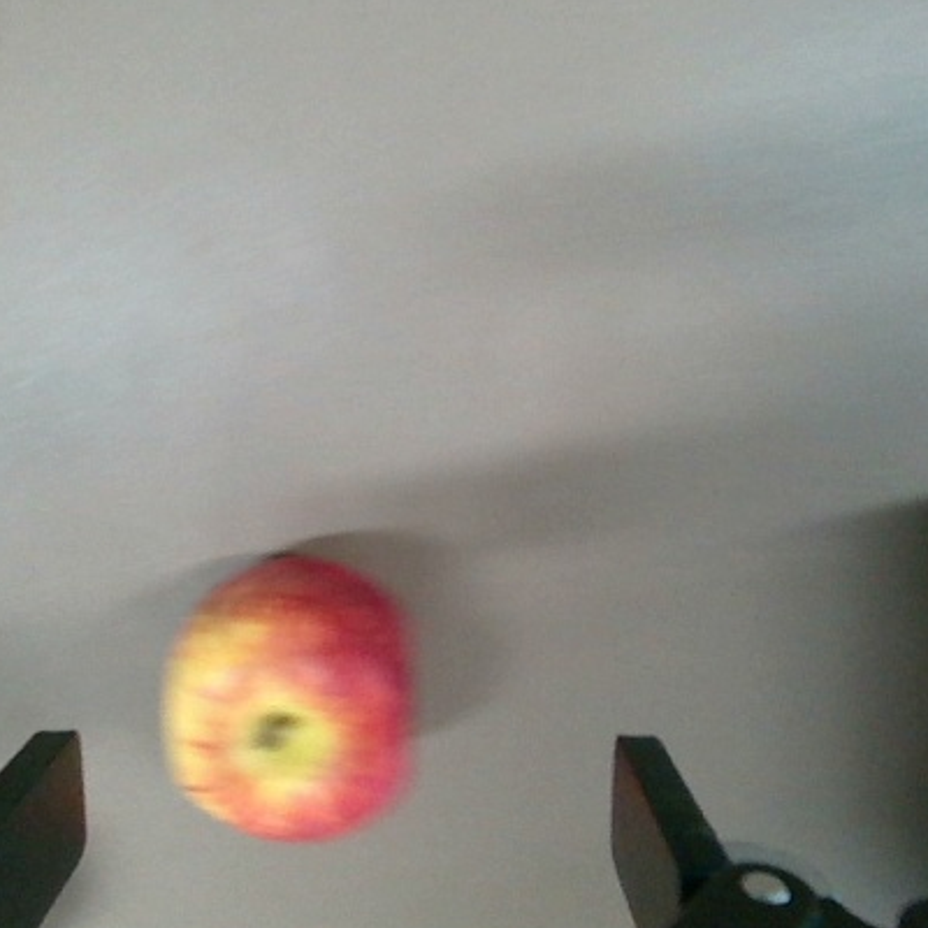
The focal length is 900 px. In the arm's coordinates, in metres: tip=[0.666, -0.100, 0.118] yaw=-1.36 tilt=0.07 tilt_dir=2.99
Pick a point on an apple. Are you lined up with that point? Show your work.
Apple: at (286, 676)
Spot straight below the gripper: (371, 641)
Offset right in the picture ≈ -0.021 m
Offset up in the picture ≈ -0.006 m
Picture right, in the arm's axes = (cos(yaw), sin(yaw)) = (cos(-1.36), sin(-1.36)) = (0.209, -0.978)
Picture up, in the arm's axes = (-sin(yaw), cos(yaw)) = (0.978, 0.209)
Move = offset right * picture right + offset up * picture up = -0.021 * (0.209, -0.978) + (-0.006) * (0.978, 0.209) = (-0.010, 0.019) m
Goal = tip + move = (0.666, -0.100) + (-0.010, 0.019) = (0.656, -0.081) m
Length of the move = sqrt((-0.010)^2 + 0.019^2) = 0.021 m
Lined up (within 0.02 m)? 0.021 >= 0.02, so no
